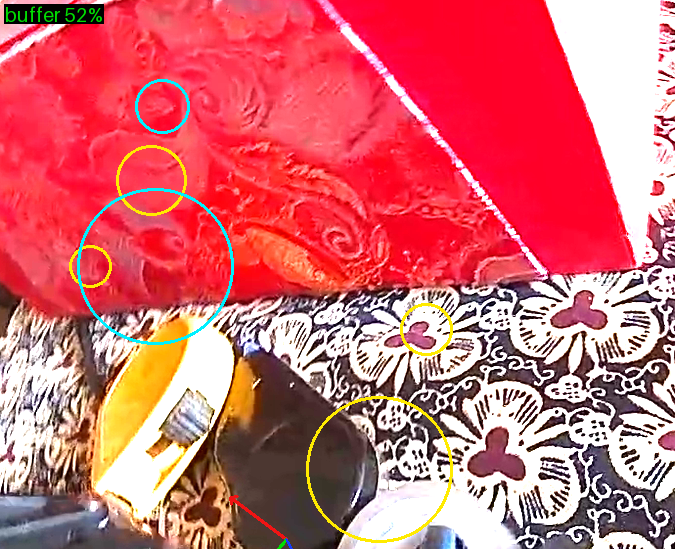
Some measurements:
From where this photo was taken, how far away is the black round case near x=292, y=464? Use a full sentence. The z-distance from the camera to the black round case near x=292, y=464 is 18.6 cm.
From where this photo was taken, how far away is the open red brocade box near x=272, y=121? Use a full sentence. The estimated depth of the open red brocade box near x=272, y=121 from the camera is 17.9 cm.
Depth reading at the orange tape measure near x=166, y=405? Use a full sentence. From the lens, the orange tape measure near x=166, y=405 is about 20.1 cm away.
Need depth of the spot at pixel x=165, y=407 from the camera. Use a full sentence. The z-distance from the camera to the spot at pixel x=165, y=407 is 20.0 cm.
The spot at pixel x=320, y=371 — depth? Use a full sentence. The z-distance from the camera to the spot at pixel x=320, y=371 is 21.9 cm.
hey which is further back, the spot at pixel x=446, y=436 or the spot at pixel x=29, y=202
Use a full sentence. Between the spot at pixel x=446, y=436 and the spot at pixel x=29, y=202, the one lying at greater depth is the spot at pixel x=29, y=202.
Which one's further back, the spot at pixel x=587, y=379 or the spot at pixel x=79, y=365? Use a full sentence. Of the spot at pixel x=587, y=379 and the spot at pixel x=79, y=365, the one sitting further away is the spot at pixel x=79, y=365.
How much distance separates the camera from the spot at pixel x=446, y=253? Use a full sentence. The z-distance from the camera to the spot at pixel x=446, y=253 is 19.9 cm.
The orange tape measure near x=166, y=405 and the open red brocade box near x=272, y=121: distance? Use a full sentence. Going straight from the orange tape measure near x=166, y=405 to the open red brocade box near x=272, y=121 covers 8.3 cm.
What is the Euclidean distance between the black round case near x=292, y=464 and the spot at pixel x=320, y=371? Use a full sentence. The estimated distance from the spot at pixel x=320, y=371 to the black round case near x=292, y=464 is 3.9 cm.
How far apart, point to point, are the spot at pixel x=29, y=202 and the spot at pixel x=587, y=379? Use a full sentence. Taking depth into account, the spot at pixel x=29, y=202 and the spot at pixel x=587, y=379 are 20.2 cm apart.
